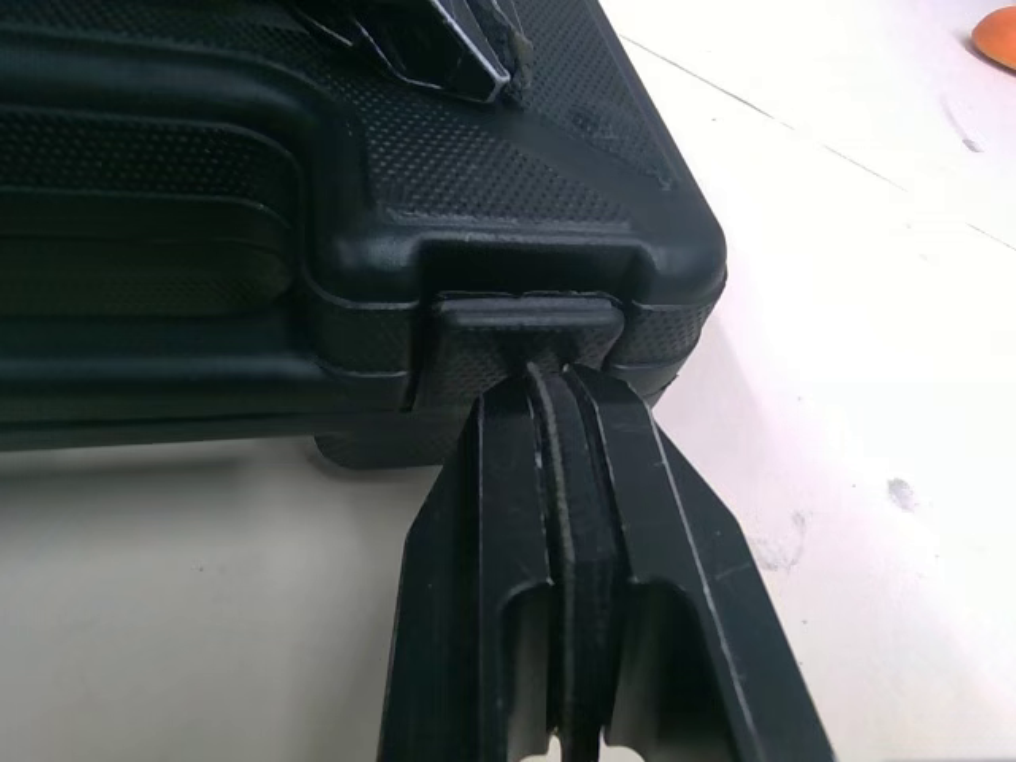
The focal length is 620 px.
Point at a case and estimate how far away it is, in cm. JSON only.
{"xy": [265, 167], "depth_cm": 8.8}
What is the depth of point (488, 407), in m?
0.08
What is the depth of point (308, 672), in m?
0.10
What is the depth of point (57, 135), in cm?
7.7
